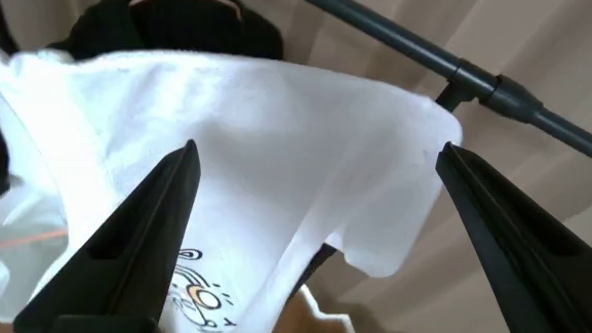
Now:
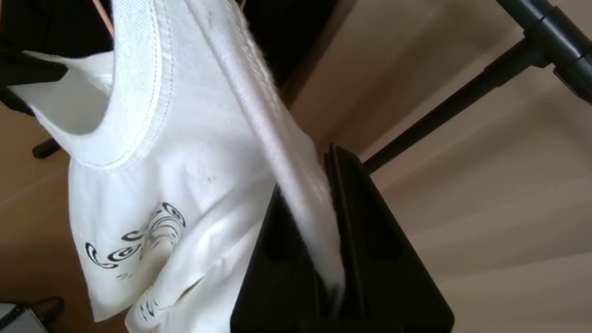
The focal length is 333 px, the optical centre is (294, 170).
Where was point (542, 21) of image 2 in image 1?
[457, 71]
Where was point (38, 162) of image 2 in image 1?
hidden
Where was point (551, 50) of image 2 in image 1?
[471, 89]
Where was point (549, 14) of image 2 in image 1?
[460, 65]
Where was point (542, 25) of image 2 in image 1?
[458, 73]
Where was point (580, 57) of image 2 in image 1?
[493, 90]
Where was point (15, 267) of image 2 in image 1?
out of view
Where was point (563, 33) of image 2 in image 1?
[475, 75]
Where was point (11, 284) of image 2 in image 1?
out of view
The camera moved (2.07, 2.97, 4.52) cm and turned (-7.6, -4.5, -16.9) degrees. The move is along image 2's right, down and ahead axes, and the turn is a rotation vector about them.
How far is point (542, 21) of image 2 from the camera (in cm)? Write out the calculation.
In image 1: (457, 71)
Lens distortion: small
Corrected for the turn = (457, 71) rotated by (7.6, 4.5, 16.9) degrees = (529, 77)
Disparity in y = 77 − 21 = 56 px
Pixels from centre = 77 − 170 = -93 px
Depth = (focal length × move down − pixels from centre × move ahead) ÷ disparity = (333 × 2.97 − (-93) × 4.52) ÷ 56 = (989.01 − (-420.36)) ÷ 56 = 1409.37 ÷ 56 = 25.2 cm
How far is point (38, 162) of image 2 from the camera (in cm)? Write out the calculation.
In image 1: hidden, so can't triangulate
Depth ≈ 108.3 cm
